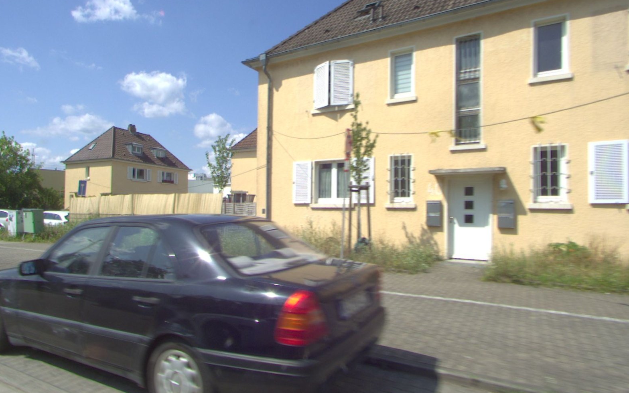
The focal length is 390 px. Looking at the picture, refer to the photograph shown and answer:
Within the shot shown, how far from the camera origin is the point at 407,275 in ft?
27.2

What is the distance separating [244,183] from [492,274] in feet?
86.6

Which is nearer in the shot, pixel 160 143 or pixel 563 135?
pixel 563 135

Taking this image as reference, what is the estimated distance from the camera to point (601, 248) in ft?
29.4

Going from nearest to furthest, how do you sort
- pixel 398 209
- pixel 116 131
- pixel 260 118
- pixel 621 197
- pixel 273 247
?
pixel 273 247
pixel 621 197
pixel 398 209
pixel 260 118
pixel 116 131

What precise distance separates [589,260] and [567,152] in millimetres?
2541

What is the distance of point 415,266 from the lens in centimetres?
861

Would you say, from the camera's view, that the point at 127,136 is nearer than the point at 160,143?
Yes

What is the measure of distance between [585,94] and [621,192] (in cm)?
223

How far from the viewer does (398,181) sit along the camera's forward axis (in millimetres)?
11452

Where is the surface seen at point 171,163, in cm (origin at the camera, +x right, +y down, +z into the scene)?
(-1746, -387, 4689)

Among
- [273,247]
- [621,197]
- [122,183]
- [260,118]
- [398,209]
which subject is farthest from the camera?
[122,183]

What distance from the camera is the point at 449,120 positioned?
422 inches

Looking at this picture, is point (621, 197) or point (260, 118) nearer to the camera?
point (621, 197)

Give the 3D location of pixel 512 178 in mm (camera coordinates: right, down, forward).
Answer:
(4803, -412, 9976)

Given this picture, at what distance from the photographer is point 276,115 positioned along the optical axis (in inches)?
529

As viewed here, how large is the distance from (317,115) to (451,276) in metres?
6.62

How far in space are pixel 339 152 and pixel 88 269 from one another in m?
9.12

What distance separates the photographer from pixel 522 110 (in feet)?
32.6

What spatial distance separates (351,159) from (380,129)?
8.06 ft

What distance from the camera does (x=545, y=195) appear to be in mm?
9853

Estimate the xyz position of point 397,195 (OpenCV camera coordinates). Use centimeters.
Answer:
(238, -1, 1157)

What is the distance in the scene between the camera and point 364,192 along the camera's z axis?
38.3ft
